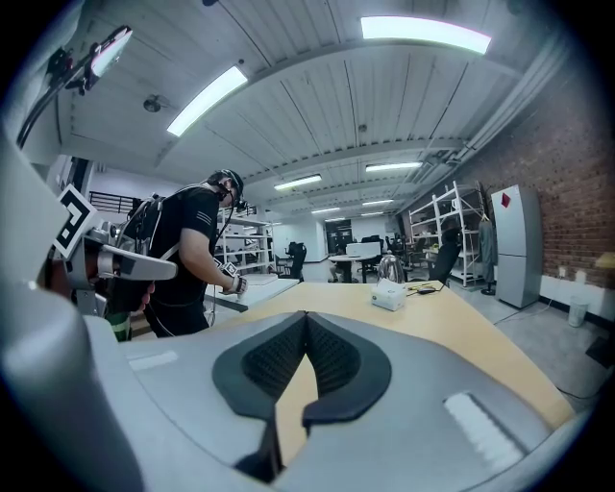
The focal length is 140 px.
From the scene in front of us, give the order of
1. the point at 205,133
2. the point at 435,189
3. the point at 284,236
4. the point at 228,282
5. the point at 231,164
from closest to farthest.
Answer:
the point at 228,282, the point at 205,133, the point at 231,164, the point at 435,189, the point at 284,236

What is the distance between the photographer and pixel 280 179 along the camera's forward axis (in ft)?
11.98

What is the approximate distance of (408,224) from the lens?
426.4cm

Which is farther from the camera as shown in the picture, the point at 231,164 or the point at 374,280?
the point at 374,280

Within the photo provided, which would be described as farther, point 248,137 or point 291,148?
point 291,148

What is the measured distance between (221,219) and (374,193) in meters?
4.74

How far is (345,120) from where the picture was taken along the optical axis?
5.911 ft

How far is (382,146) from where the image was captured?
2.30 meters

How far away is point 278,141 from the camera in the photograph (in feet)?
7.32

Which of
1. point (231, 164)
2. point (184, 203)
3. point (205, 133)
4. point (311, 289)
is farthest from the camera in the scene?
point (231, 164)

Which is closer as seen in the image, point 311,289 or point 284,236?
point 311,289

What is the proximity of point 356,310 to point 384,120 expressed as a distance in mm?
2681

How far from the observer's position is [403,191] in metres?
4.40

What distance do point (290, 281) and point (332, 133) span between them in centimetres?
239.1

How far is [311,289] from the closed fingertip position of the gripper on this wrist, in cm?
89.8

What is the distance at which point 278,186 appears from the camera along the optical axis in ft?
11.00

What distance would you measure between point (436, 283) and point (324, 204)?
4.74 m

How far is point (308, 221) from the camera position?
5398 millimetres

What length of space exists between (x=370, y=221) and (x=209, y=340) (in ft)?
18.59

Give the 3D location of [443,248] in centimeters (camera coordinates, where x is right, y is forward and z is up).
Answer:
(119.1, 100.1, -6.2)

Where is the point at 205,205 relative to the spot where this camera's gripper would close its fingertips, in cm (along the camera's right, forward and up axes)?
(-40.2, 39.6, 19.8)

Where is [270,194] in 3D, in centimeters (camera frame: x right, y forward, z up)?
(-124.5, 467.0, 157.2)

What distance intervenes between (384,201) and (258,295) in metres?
5.14

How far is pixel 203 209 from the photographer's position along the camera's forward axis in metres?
0.49

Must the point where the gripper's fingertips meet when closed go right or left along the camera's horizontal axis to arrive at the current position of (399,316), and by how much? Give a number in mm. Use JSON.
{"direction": "right", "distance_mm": 360}

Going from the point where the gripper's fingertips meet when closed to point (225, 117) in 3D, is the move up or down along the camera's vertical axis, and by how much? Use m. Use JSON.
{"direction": "up", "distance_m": 1.773}

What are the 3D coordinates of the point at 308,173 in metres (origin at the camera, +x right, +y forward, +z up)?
(0.033, 3.486, 1.724)
